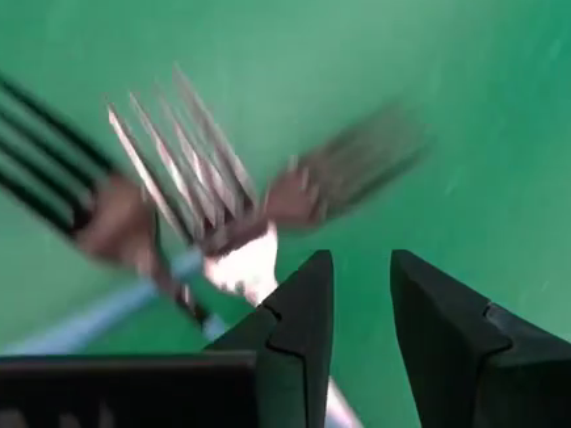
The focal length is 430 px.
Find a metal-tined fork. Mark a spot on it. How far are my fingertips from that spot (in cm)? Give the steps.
Where the fingertips would meet: pixel (362, 270), depth ≈ 11.0 cm
Metal-tined fork: pixel (87, 200), depth ≈ 13.3 cm
Ahead = object depth - fingertip depth = 13.3 - 11.0 = 2.3 cm
Right of the fingertips ≈ -8.4 cm
Down from the fingertips ≈ -1.8 cm
Straight-line distance = √(ahead² + right² + down²) = √(2.3² + (-8.4)² + (-1.8)²) = 8.9 cm
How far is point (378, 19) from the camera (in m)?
0.157
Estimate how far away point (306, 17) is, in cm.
15.2
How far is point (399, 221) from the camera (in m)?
0.151
